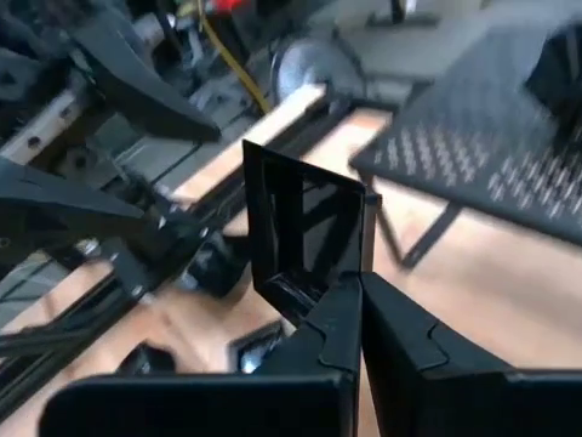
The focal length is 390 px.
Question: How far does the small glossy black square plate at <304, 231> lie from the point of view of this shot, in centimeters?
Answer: 12.6 cm

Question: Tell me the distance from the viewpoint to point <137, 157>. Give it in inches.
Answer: 135.4 in

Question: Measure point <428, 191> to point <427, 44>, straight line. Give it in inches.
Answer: 104.6 in

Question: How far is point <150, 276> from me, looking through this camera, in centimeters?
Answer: 51.6 cm

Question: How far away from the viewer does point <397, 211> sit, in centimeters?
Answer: 44.0 cm

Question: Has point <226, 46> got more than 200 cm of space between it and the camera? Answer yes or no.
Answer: yes

